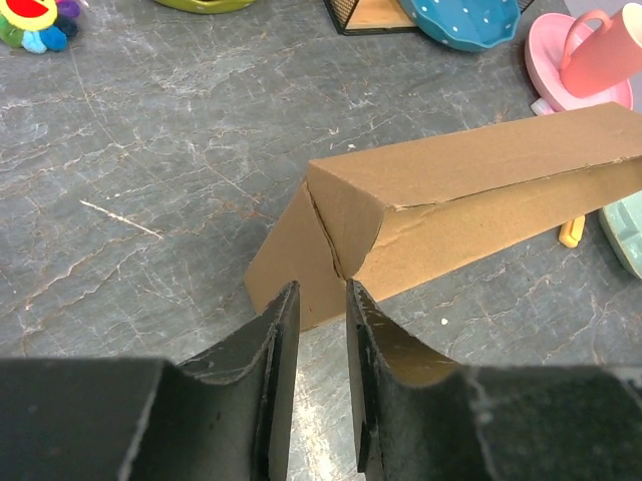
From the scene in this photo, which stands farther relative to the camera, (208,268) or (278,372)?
(208,268)

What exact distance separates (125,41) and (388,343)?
15.66 inches

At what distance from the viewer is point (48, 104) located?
1.053 ft

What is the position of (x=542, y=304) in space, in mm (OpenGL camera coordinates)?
(245, -71, -443)

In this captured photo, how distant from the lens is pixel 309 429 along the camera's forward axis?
1.040 feet

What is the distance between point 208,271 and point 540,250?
381 millimetres

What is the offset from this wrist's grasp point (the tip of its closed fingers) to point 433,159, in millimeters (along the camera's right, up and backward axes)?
(52, 57, -34)

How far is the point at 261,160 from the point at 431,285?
20.9cm

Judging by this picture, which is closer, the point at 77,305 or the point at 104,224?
the point at 77,305

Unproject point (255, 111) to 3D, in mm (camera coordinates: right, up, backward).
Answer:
(-70, 128, -387)

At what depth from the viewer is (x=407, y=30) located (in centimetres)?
49.7

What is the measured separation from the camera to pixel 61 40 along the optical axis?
0.329 meters

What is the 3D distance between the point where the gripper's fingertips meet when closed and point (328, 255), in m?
0.032

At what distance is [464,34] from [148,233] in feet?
1.476

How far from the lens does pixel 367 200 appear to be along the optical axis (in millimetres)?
149

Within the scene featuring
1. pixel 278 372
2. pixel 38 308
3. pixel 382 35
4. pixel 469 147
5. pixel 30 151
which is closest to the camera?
pixel 278 372

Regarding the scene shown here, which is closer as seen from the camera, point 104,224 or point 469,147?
point 469,147

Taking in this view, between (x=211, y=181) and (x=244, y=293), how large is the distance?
104mm

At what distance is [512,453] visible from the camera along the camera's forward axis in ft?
0.102

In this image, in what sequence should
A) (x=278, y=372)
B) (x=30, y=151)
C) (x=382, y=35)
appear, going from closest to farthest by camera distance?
1. (x=278, y=372)
2. (x=30, y=151)
3. (x=382, y=35)

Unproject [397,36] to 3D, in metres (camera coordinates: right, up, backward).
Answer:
(0.089, 0.258, -0.490)

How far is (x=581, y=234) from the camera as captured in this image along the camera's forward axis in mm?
501

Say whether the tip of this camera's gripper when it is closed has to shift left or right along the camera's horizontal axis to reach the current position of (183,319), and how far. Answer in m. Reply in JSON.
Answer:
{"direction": "left", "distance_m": 0.111}

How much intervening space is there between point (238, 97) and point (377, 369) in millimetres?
361

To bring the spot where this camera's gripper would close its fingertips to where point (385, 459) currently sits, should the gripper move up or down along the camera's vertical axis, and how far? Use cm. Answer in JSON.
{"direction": "down", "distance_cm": 2.2}

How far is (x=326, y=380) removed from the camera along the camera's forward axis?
13.14 inches

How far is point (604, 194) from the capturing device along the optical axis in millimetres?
249
